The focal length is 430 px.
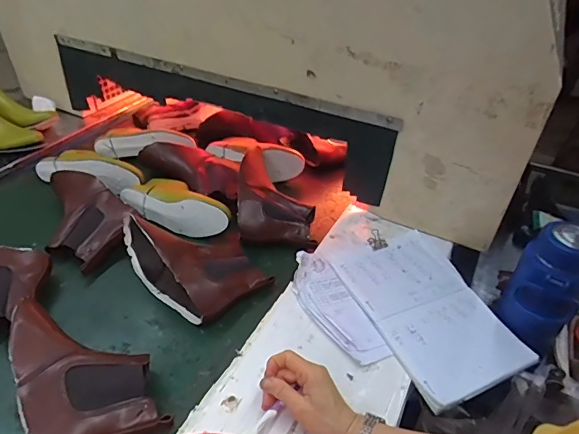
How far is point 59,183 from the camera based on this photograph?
93.5 centimetres

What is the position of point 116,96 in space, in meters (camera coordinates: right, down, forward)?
(-0.532, -0.371, 1.320)

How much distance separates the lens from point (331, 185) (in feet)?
3.472

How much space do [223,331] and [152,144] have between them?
1.736 ft

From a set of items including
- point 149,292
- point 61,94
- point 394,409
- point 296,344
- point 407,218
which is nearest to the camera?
point 394,409

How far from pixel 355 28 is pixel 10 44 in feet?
3.148

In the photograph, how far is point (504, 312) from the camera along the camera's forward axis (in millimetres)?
713

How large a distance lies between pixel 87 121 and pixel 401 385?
109.0 centimetres

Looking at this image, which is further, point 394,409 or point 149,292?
point 149,292

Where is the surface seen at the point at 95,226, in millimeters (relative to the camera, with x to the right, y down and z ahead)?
(-372, 19, 822)

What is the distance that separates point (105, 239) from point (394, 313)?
0.546 metres

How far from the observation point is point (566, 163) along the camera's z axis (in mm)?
2214

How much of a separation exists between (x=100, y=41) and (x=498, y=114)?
2.996 ft

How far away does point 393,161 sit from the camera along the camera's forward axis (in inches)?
32.73

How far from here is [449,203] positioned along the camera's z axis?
816 mm

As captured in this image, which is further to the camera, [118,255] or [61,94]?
[61,94]

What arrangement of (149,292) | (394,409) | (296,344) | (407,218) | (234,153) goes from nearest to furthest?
(394,409)
(296,344)
(149,292)
(407,218)
(234,153)

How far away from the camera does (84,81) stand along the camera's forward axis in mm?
1137

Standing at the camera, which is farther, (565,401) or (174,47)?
(174,47)

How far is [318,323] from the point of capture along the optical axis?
2.239 feet

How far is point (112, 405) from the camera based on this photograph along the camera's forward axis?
553 millimetres

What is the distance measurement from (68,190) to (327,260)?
1.847ft

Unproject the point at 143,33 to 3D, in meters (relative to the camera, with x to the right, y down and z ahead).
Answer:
(-0.328, -0.414, 0.965)
